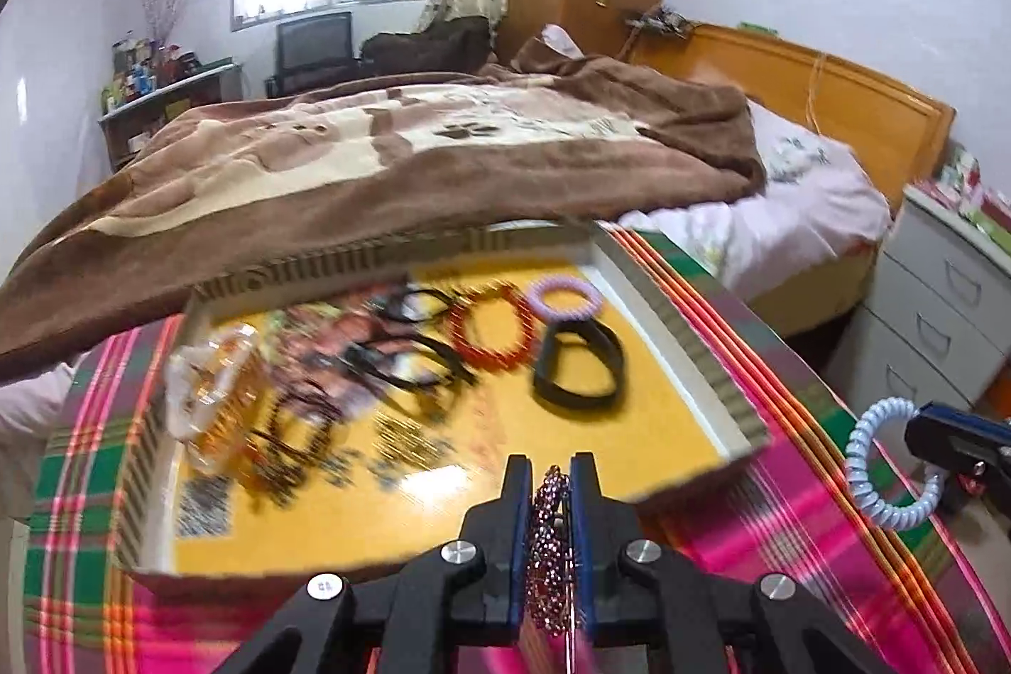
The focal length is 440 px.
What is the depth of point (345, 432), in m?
0.212
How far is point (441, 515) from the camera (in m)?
0.187
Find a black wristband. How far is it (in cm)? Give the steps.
Pixel: (599, 339)
Opposite edges: (534, 365), (624, 365)
Apparent span = 624 - 534 = 90 px
Physical span ~ 5.4 cm
Depth = focal length * physical span / apparent span = 440 * 5.4 / 90 = 26.4 cm
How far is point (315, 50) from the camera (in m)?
1.630
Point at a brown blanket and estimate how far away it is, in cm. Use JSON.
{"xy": [252, 182], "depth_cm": 56.0}
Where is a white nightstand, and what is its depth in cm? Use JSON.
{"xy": [903, 339], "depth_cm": 75.5}
